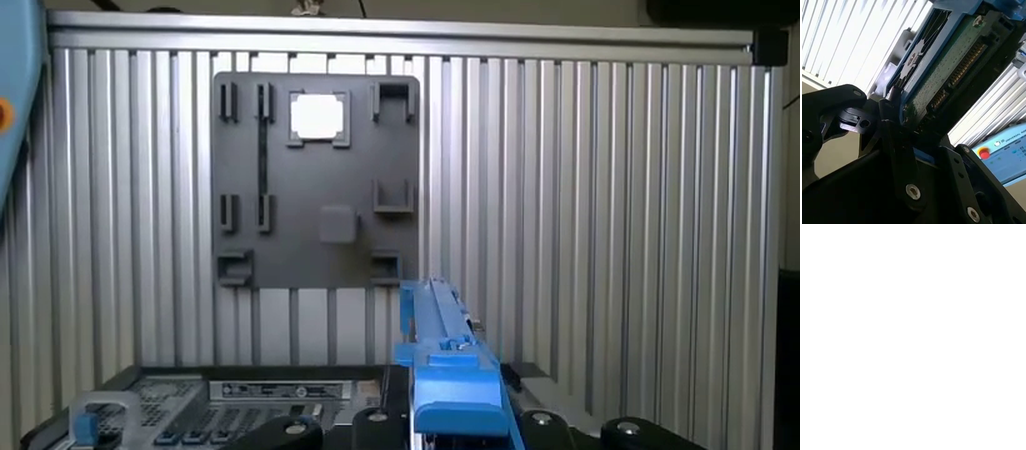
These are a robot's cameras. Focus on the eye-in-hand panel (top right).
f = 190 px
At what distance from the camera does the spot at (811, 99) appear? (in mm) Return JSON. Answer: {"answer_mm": 84}
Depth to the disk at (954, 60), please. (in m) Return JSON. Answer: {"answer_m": 0.099}
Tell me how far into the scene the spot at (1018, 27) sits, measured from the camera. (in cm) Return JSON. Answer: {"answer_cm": 8.4}
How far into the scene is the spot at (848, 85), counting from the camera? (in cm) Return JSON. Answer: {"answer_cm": 11.1}
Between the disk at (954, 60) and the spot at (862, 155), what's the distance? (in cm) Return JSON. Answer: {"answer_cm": 7.2}
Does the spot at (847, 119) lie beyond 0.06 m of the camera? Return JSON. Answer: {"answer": true}
